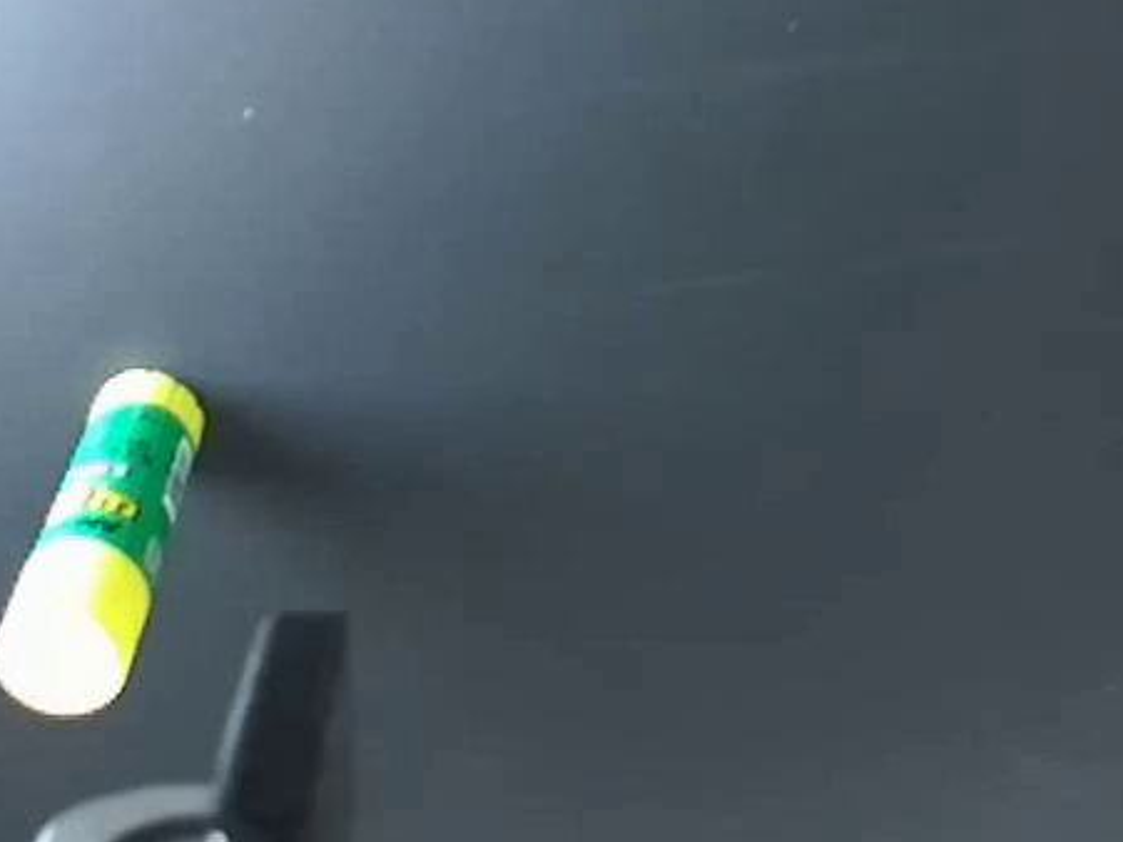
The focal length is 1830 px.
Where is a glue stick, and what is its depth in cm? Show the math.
Location: (75, 611)
Opposite edges: (44, 520), (160, 565)
Span in the image = sqrt((160 - 44)^2 + (565 - 520)^2) = 124 px
Real span: about 3.1 cm
Depth = focal length * real span / span in the image = 1830 * 3.1 / 124 = 45.8 cm
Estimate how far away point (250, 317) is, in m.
0.499
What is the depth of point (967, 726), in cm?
57.5
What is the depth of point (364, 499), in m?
0.531
